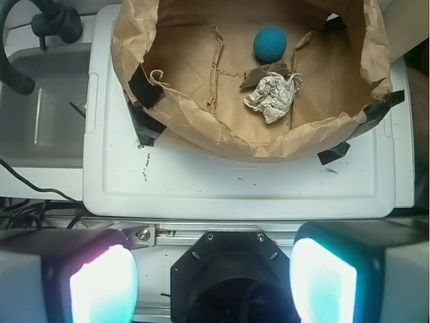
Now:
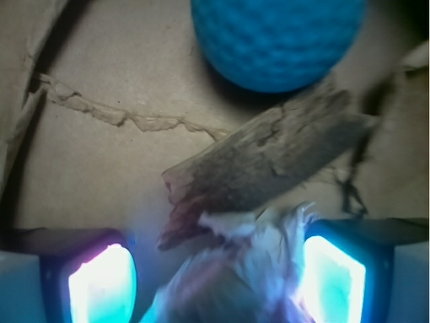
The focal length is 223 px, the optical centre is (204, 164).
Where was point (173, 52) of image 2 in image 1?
[242, 58]
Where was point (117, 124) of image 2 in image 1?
[234, 76]
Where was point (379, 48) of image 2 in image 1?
[293, 44]
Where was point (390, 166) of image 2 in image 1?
[302, 72]
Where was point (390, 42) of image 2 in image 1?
[296, 41]
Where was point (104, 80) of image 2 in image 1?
[229, 67]
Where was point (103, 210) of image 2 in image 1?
[235, 94]
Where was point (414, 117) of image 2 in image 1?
[307, 58]
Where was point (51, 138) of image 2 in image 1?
[220, 81]
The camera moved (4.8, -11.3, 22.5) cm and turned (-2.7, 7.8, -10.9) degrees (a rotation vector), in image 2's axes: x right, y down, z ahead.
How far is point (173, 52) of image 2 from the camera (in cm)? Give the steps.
In image 1: (242, 58)
Lens distortion: small
With the camera's turn undone = (242, 58) rotated by (2.7, -7.8, 10.9) degrees = (232, 53)
Parallax in x = 232 - 173 = 59 px
Pixels from centre = 232 - 204 = 28 px
Depth = (focal length * move right - pixels from centre * move ahead) / parallax = (223 * 4.8 - 28 * 22.5) / 59 = (1070.4 - 630) / 59 = 440.4 / 59 = 7.5 cm
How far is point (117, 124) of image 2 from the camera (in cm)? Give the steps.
In image 1: (234, 76)
Lens distortion: small
With the camera's turn undone = (234, 76) rotated by (2.7, -7.8, 10.9) degrees = (221, 69)
Parallax in x = 221 - 117 = 104 px
Pixels from centre = 221 - 204 = 17 px
Depth = (focal length * move right - pixels from centre * move ahead) / parallax = (223 * 4.8 - 17 * 22.5) / 104 = (1070.4 - 382.5) / 104 = 687.9 / 104 = 6.6 cm
